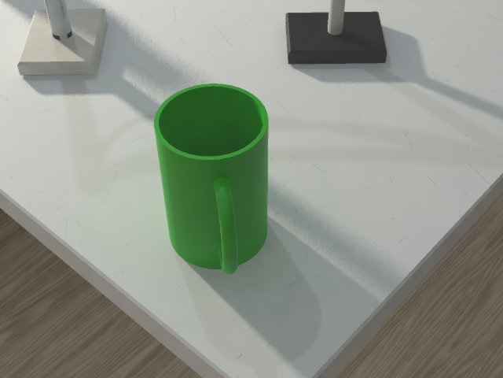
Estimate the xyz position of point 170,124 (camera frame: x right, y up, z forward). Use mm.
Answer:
(-54, 43, 508)

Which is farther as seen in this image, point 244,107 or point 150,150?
point 150,150

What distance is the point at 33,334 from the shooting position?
1.424 metres

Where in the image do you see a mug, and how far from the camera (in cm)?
(207,179), 47.0 cm

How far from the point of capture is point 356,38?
69.7cm

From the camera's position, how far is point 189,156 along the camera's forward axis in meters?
0.460

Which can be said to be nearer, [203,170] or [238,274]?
[203,170]

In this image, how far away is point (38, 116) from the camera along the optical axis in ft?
2.138

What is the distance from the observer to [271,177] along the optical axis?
1.964ft

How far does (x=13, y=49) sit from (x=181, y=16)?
0.535 feet

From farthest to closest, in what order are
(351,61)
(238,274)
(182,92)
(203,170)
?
(351,61), (238,274), (182,92), (203,170)

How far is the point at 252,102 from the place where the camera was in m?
0.499

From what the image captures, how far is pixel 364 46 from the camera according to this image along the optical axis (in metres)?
0.689

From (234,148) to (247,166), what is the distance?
0.237 ft

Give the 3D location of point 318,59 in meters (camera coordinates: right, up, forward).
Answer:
(0.061, 0.118, 0.691)

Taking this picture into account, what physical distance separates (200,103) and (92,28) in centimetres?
24.7

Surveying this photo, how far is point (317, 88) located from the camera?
0.673m

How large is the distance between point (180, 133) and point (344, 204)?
0.463ft
